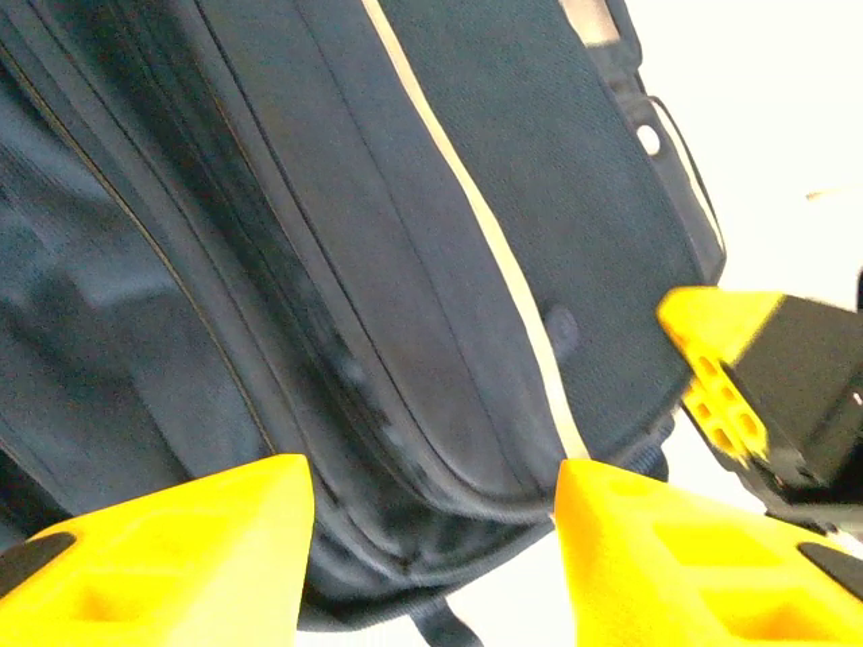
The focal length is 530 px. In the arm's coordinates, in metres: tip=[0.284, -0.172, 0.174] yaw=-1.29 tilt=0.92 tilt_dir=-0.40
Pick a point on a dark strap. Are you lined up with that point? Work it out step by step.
Dark strap: at (436, 620)
Where the gripper would land, going straight down: (296, 456)
Offset right in the picture ≈ 0.132 m
Offset up in the picture ≈ -0.103 m
Picture right, in the arm's axes = (cos(yaw), sin(yaw)) = (cos(-1.29), sin(-1.29)) = (0.277, -0.961)
Picture up, in the arm's axes = (-sin(yaw), cos(yaw)) = (0.961, 0.277)
Move = offset right × picture right + offset up × picture up = 0.132 × (0.277, -0.961) + (-0.103) × (0.961, 0.277) = (-0.062, -0.155) m
Target = tip + move = (0.284, -0.172) + (-0.062, -0.155) = (0.222, -0.327) m
Distance to move = √((-0.062)² + (-0.155)²) = 0.167 m
Lined up (within 0.02 m)? 0.167 ≥ 0.02, so no
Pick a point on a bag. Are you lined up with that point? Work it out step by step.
Bag: at (375, 239)
Where the gripper would land, going straight down: (296, 456)
Offset right in the picture ≈ 0.010 m
Offset up in the picture ≈ 0.057 m
Picture right, in the arm's axes = (cos(yaw), sin(yaw)) = (cos(-1.29), sin(-1.29)) = (0.277, -0.961)
Picture up, in the arm's axes = (-sin(yaw), cos(yaw)) = (0.961, 0.277)
Move = offset right × picture right + offset up × picture up = 0.010 × (0.277, -0.961) + 0.057 × (0.961, 0.277) = (0.058, 0.006) m
Target = tip + move = (0.284, -0.172) + (0.058, 0.006) = (0.342, -0.166) m
Distance to move = √(0.058² + 0.006²) = 0.058 m
Lined up (within 0.02 m)? 0.058 ≥ 0.02, so no
